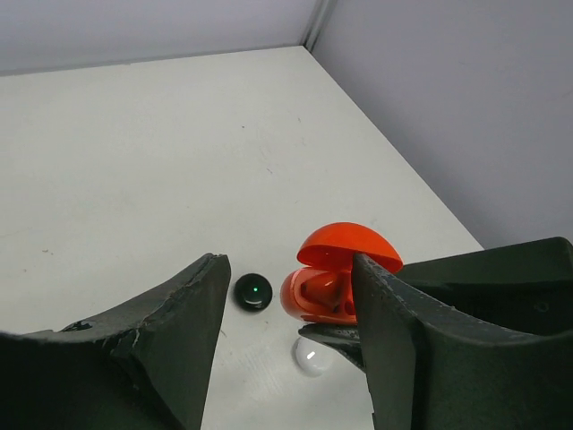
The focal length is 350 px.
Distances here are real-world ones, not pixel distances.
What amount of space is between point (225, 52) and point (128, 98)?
257 millimetres

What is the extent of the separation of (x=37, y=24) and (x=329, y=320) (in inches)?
23.30

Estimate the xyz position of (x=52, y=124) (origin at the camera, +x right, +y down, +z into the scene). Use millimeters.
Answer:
(-324, -131, 480)

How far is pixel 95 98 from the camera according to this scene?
0.528 m

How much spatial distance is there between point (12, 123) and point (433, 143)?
68.9cm

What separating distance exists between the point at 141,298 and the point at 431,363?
0.073m

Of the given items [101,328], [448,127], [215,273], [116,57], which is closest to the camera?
[101,328]

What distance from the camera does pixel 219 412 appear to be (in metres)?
0.363

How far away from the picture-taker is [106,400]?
0.198 ft

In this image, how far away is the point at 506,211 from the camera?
0.624 m

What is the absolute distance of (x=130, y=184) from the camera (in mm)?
469

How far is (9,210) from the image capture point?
1.315ft

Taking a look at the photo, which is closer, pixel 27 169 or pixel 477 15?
pixel 27 169

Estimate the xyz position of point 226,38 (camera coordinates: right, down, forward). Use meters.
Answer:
(-0.119, -0.359, 0.694)

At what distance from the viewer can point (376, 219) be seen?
58.5cm

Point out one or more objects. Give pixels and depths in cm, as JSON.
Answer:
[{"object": "round black case", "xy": [254, 292], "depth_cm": 42.3}, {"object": "round white case", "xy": [311, 355], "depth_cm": 41.0}]

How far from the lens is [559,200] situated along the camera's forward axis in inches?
21.91

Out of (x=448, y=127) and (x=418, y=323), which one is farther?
(x=448, y=127)
